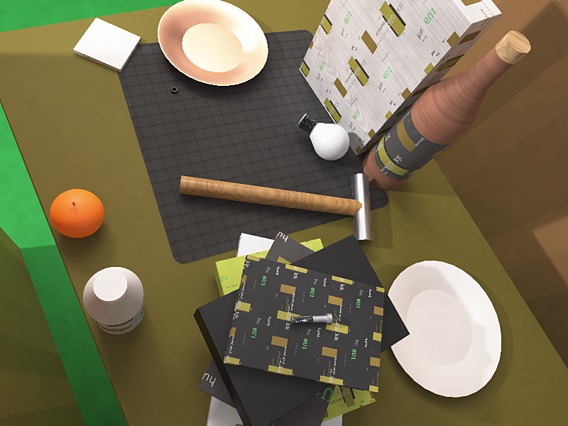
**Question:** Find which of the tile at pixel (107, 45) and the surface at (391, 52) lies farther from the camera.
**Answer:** tile at pixel (107, 45)

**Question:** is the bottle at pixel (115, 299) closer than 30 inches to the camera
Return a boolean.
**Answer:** true

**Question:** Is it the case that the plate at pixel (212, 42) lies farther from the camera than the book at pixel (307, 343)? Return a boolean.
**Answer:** true

